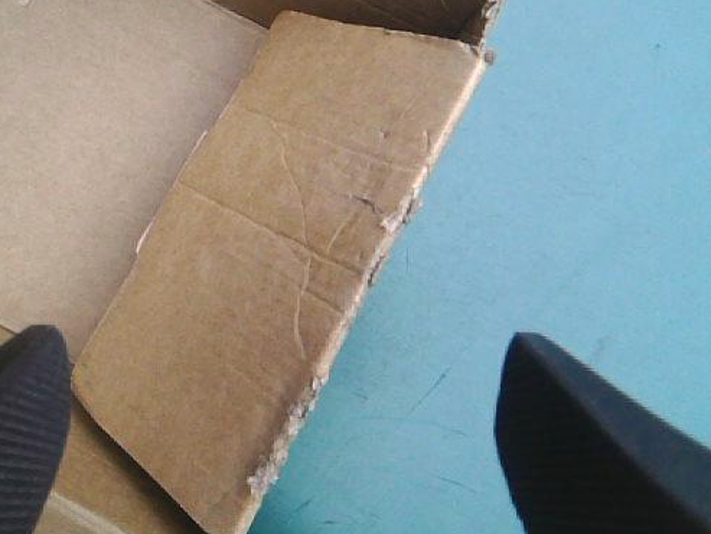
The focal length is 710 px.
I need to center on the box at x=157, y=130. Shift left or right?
left
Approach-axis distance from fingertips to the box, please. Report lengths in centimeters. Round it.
20
